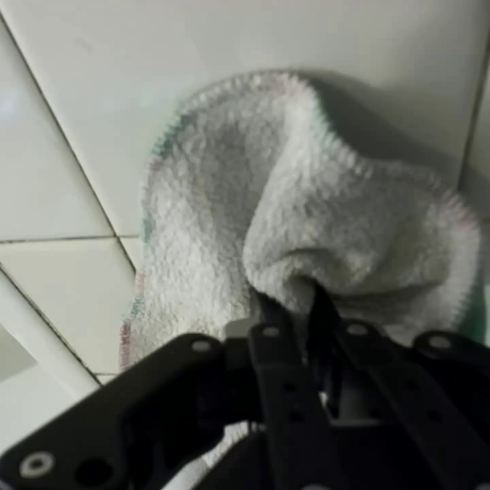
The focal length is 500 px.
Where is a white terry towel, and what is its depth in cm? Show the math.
Location: (304, 218)
Edges: (141, 225), (459, 195)
Span in pixels = sqrt((459 - 141)^2 + (225 - 195)^2) = 319 px
Real span: about 9.4 cm
Distance = focal length * real span / span in pixels = 500 * 9.4 / 319 = 14.7 cm
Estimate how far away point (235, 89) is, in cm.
12.7
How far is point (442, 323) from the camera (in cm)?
15.0
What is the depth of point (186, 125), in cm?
13.5
